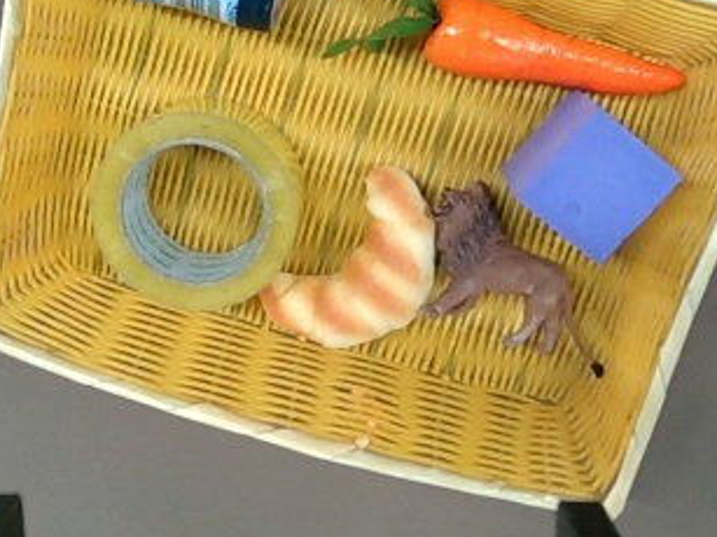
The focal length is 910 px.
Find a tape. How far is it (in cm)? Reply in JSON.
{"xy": [178, 276], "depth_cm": 50.7}
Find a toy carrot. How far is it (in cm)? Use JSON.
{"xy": [475, 38], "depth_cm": 47.1}
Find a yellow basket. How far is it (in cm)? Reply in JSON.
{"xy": [437, 405], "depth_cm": 53.1}
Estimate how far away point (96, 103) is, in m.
0.529
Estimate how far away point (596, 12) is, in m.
0.465
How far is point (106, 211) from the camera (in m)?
0.488
